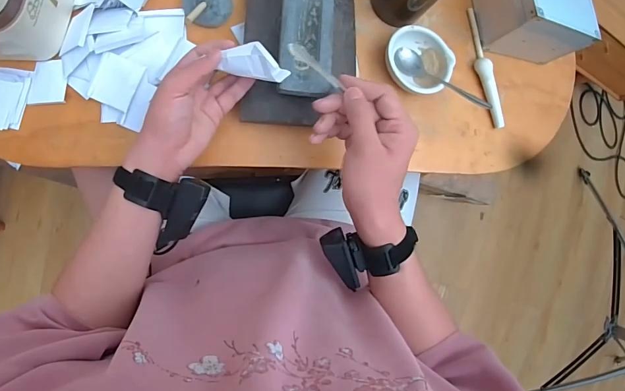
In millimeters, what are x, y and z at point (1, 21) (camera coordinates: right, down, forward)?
(-334, -205, 322)

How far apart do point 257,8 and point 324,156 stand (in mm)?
219

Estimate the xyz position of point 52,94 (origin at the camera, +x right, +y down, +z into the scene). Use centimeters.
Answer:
(-35.0, -14.6, 46.1)

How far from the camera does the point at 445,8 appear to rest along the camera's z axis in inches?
22.63

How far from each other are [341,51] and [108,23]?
31.4 centimetres

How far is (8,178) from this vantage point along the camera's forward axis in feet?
3.35

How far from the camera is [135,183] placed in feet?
1.29

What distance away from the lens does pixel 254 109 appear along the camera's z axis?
1.599 feet

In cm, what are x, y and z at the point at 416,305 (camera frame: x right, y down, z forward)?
(11.5, 11.5, 41.4)

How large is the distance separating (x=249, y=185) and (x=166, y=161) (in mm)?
332

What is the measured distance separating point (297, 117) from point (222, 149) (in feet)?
0.34

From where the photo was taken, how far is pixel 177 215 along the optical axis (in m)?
0.41

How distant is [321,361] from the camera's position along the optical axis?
0.31 meters

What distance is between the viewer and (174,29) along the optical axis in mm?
492

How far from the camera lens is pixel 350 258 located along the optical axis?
432mm

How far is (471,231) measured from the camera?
126.1cm
